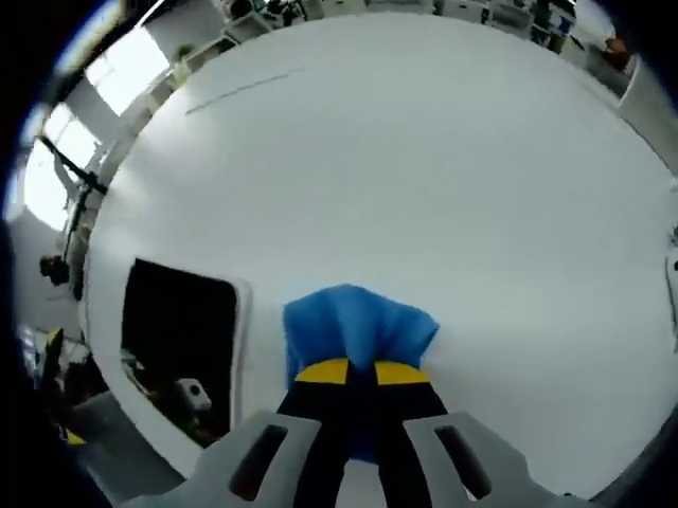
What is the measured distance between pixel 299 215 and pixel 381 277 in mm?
76

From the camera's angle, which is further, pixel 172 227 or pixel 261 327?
pixel 172 227

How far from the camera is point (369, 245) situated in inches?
5.68

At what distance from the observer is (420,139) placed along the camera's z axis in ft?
0.542

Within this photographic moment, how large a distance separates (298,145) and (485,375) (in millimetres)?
235

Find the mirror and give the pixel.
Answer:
(179, 318)

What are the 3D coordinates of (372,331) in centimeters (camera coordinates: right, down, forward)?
(1.0, 3.6, 10.8)

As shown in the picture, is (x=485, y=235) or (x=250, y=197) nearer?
(x=485, y=235)

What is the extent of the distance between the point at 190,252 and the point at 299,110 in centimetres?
19.1

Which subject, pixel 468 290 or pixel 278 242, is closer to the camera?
pixel 468 290

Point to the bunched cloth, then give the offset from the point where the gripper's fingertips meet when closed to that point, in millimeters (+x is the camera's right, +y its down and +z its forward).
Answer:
[360, 318], offset (-7, -26, -17)

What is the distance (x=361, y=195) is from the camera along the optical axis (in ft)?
0.514

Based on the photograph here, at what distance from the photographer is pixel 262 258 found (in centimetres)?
15.6

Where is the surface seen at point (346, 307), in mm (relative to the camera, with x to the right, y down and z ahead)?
(-3, 25, 114)

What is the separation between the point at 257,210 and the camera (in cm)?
17.1

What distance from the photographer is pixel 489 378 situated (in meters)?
0.104

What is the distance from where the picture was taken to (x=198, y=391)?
0.417 ft

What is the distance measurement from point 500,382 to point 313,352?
0.117 meters

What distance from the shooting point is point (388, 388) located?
7.7 centimetres
